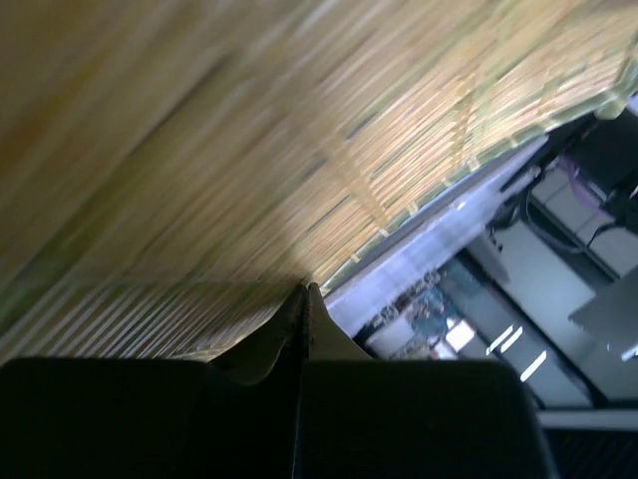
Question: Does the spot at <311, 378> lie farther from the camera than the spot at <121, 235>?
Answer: no

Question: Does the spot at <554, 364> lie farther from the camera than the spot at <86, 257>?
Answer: yes

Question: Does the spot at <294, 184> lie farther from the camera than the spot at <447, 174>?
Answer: no

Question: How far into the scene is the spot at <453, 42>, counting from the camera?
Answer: 8.5 cm

